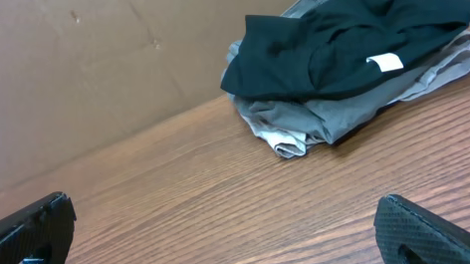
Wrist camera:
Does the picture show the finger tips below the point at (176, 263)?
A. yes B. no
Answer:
B.
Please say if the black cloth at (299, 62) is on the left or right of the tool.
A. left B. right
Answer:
B.
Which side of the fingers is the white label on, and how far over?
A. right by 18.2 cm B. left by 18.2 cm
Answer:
A.
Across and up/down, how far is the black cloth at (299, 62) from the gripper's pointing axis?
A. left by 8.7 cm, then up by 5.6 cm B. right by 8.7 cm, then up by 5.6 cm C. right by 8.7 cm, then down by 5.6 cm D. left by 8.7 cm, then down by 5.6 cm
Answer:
C.
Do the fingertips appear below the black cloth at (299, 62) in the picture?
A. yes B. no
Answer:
A.
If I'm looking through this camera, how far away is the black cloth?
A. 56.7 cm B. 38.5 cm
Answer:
B.
